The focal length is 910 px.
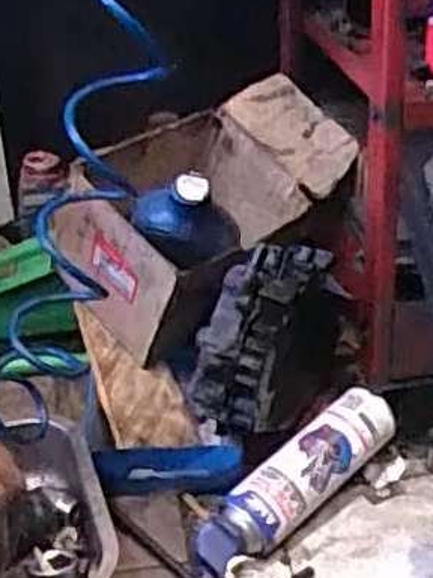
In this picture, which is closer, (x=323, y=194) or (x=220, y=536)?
(x=220, y=536)

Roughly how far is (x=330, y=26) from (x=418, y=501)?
0.559m

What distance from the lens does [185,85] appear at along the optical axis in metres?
1.305

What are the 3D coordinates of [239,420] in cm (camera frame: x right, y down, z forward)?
(2.2, 12.5, 85.7)

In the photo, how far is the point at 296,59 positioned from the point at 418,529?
1.906 feet

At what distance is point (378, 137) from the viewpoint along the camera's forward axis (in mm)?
785

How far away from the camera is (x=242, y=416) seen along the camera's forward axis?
2.800ft

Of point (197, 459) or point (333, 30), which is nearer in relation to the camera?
point (197, 459)

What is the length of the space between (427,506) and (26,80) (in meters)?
0.744

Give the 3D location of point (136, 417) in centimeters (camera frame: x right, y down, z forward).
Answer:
(-8.4, 13.4, 94.8)

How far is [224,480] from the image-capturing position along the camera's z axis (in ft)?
2.982

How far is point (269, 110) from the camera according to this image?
41.24 inches

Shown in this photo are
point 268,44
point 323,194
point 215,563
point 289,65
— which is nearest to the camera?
point 215,563

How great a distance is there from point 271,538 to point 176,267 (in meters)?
0.272

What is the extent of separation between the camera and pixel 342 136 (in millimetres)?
1036

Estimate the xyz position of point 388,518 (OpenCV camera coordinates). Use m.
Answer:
(0.170, 0.226, 0.889)

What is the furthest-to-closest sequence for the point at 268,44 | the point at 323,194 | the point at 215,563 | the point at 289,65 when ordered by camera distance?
the point at 268,44 → the point at 289,65 → the point at 323,194 → the point at 215,563

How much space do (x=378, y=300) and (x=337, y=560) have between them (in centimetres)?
25.1

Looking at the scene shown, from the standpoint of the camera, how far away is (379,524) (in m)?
0.884

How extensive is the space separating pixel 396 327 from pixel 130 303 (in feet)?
0.900

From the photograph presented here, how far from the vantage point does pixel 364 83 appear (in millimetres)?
928

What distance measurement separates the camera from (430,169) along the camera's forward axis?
43.9cm

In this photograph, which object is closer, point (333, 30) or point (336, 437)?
point (336, 437)
